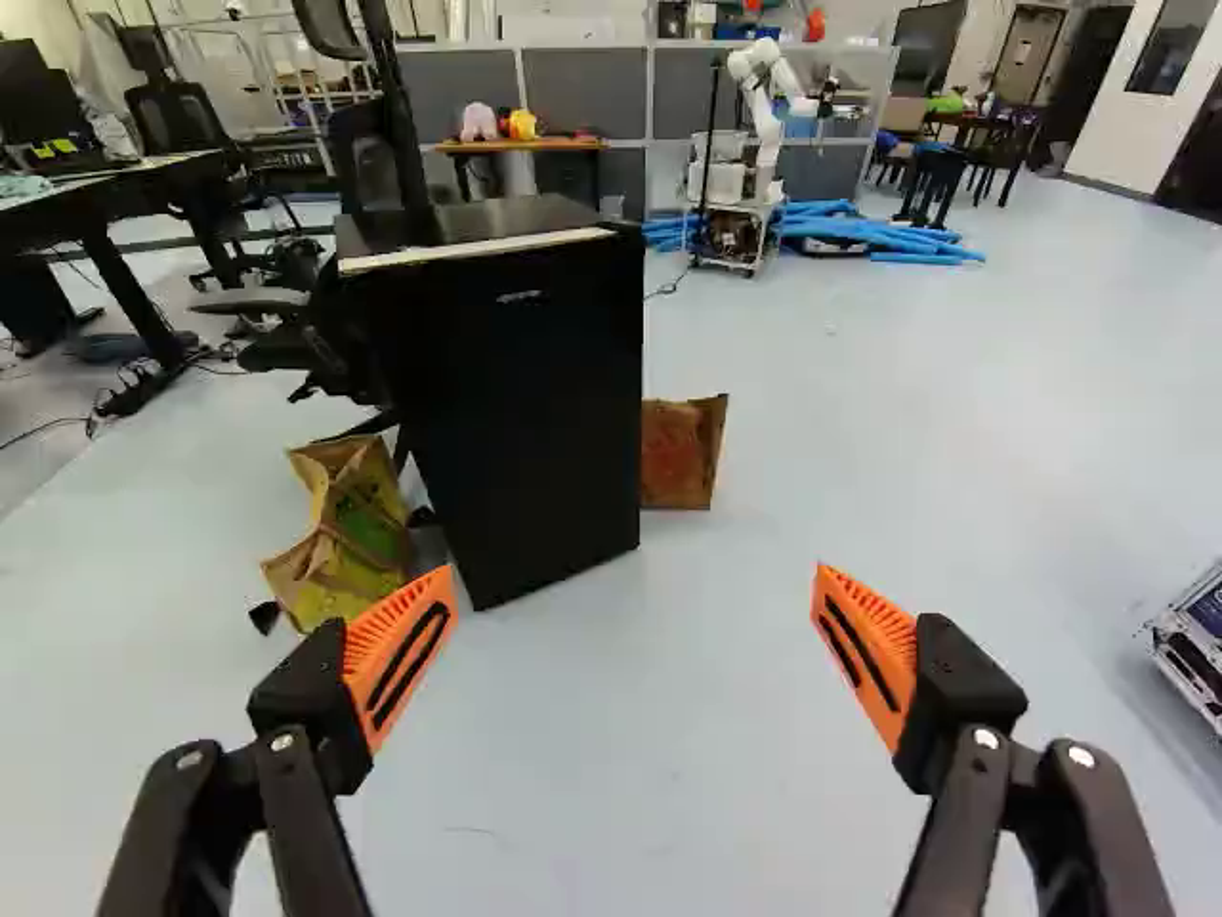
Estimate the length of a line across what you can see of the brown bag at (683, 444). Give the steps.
Actual size ≈ 32.5 cm
Edges: (683, 400), (683, 509)
Size in the image = 509 − 400 = 109 px
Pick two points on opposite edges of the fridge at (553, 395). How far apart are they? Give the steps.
Actual size ≈ 44.2 cm
Edges: (400, 415), (641, 384)
Size in the image = √((641 − 400)² + (415 − 384)²) = 243 px
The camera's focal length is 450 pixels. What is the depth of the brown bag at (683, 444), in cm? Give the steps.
Depth = focal length × actual size / size in the image = 450 × 32.5 / 109 = 134.2 cm
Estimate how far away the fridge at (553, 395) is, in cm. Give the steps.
Depth = focal length × actual size / size in the image = 450 × 44.2 / 243 = 81.9 cm
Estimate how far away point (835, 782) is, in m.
0.853
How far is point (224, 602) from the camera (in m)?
1.141
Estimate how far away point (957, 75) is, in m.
6.912
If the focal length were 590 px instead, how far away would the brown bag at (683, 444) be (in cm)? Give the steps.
Depth = focal length × actual size / size in the image = 590 × 32.5 / 109 = 175.9 cm
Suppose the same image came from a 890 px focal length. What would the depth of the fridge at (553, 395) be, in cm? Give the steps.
Depth = focal length × actual size / size in the image = 890 × 44.2 / 243 = 161.9 cm
